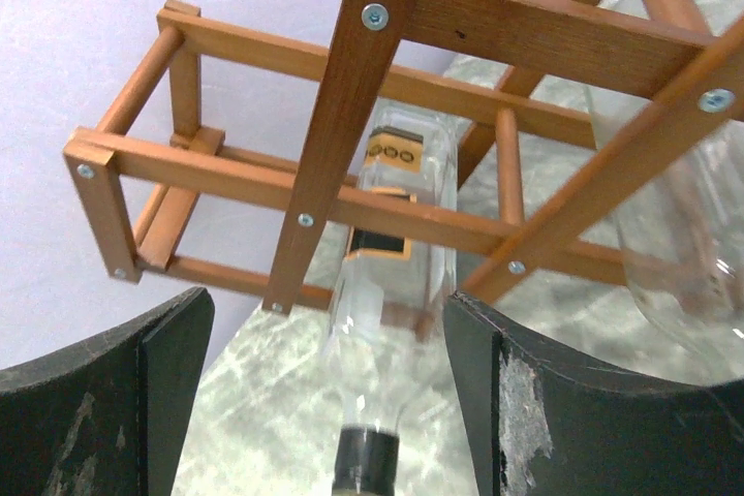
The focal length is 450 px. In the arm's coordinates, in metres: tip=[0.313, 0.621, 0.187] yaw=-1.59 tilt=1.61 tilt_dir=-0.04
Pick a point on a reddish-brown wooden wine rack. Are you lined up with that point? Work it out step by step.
Reddish-brown wooden wine rack: at (322, 155)
Going straight down, the gripper lands at: (497, 452)
Gap right in the picture ≈ 0.006 m (measured in the arm's xy plane; from this camera angle, the point appears left of the landing spot)
Gap up in the picture ≈ 0.060 m
Picture right, in the arm's axes = (cos(yaw), sin(yaw)) = (cos(-1.59), sin(-1.59)) = (-0.019, -1.000)
Picture up, in the arm's axes = (-sin(yaw), cos(yaw)) = (1.000, -0.019)
Move = gap right × picture right + gap up × picture up = 0.006 × (-0.019, -1.000) + 0.060 × (1.000, -0.019) = (0.060, -0.007) m
Goal = tip + move = (0.313, 0.621) + (0.060, -0.007) = (0.373, 0.614) m
Distance to move = √(0.060² + (-0.007)²) = 0.060 m
Lined up (within 0.02 m)? 0.060 ≥ 0.02, so no
